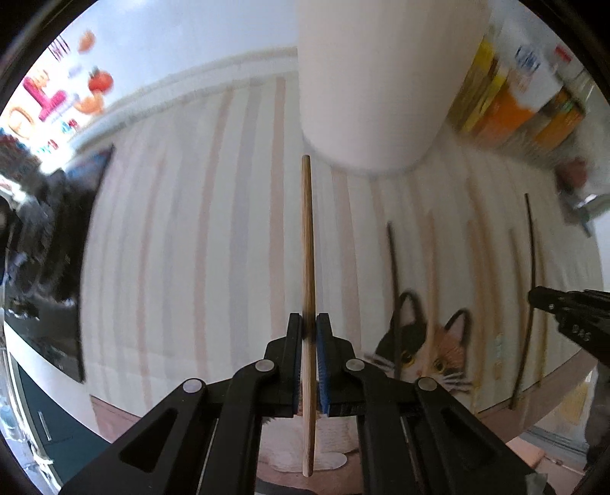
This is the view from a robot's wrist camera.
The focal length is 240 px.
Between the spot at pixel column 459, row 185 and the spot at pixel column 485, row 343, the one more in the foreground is the spot at pixel column 485, row 343.
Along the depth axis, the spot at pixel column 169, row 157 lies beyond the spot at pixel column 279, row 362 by 0.15 meters.
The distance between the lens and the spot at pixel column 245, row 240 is 0.20 meters.
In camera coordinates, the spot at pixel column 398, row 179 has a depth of 0.20 meters.
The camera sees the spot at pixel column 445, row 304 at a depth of 0.18 meters.
